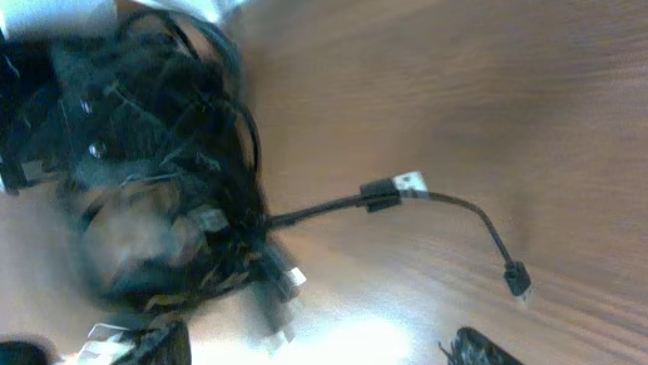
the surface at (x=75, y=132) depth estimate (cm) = 17
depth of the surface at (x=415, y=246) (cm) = 40
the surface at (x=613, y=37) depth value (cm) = 28
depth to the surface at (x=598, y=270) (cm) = 27
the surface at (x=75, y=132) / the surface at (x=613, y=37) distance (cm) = 33
